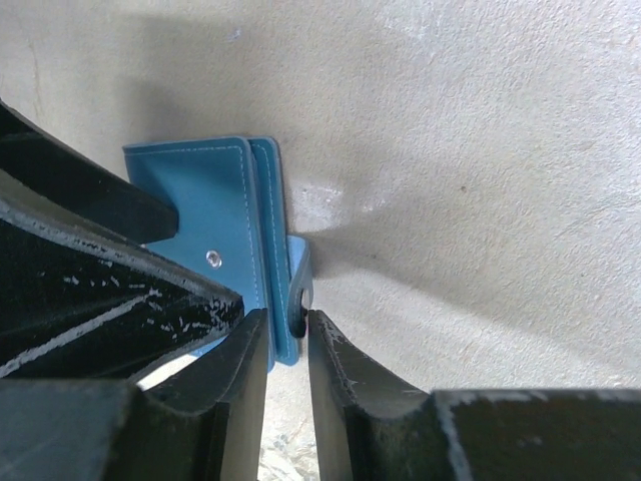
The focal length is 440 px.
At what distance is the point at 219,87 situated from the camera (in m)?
0.175

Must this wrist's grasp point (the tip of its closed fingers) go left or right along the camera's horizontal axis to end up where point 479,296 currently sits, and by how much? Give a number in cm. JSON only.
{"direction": "right", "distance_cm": 6.8}

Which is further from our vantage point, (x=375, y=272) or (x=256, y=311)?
(x=375, y=272)

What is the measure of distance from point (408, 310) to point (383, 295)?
0.036 ft

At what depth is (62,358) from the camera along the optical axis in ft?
0.332

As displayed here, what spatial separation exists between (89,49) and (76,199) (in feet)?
0.270

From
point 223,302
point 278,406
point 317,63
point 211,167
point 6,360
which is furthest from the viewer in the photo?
point 278,406

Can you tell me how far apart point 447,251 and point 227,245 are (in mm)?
90

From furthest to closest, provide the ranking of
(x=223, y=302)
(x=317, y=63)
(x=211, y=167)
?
(x=211, y=167), (x=317, y=63), (x=223, y=302)

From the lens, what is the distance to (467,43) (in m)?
0.132

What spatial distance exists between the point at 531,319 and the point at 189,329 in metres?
0.113

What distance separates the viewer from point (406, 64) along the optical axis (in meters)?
0.141

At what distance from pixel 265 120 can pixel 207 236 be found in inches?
2.25

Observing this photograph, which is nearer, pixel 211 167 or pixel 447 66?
pixel 447 66

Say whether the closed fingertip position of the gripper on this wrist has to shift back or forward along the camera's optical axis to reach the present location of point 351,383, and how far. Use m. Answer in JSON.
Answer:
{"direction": "back", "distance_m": 0.065}

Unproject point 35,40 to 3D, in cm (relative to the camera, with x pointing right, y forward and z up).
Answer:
(-14.7, 21.4, 10.3)

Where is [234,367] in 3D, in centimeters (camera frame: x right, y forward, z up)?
(-1.8, 8.9, -2.6)

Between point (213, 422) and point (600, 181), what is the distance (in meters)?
0.128

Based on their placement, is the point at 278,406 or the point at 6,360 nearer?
the point at 6,360

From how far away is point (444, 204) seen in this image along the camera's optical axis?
0.497ft

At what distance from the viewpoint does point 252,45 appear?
0.162m

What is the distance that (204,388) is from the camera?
0.077m

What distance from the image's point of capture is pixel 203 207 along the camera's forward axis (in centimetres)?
18.6

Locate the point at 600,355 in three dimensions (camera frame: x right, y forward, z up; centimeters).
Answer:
(9.1, 14.6, -3.7)

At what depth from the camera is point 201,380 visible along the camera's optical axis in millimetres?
81

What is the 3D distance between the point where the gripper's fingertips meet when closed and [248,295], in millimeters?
47

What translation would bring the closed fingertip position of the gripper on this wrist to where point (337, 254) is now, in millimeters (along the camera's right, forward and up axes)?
(18, 30, 23)
